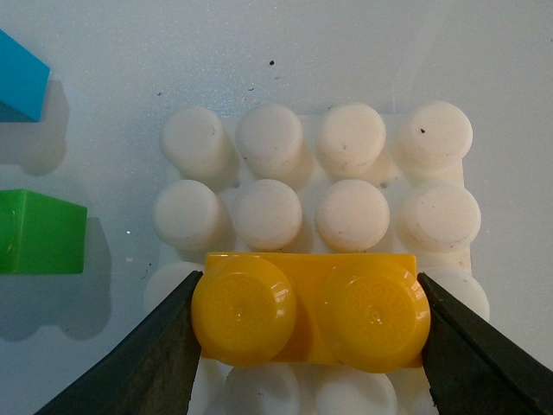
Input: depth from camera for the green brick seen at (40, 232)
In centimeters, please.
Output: Along the camera's viewing axis, the green brick seen at (40, 232) is 12.9 cm out.
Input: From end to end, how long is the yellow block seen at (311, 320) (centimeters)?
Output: Tip to tip, the yellow block seen at (311, 320) measures about 5.5 cm.
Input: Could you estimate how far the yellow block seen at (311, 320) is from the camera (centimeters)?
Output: The range from the camera to the yellow block seen at (311, 320) is 8.9 cm.
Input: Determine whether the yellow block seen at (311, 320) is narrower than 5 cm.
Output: yes
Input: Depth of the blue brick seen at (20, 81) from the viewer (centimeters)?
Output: From where the picture was taken, the blue brick seen at (20, 81) is about 15.8 cm away.
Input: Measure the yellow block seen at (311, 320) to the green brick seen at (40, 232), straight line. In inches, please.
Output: The real-world distance between the yellow block seen at (311, 320) and the green brick seen at (40, 232) is approximately 4.2 in.
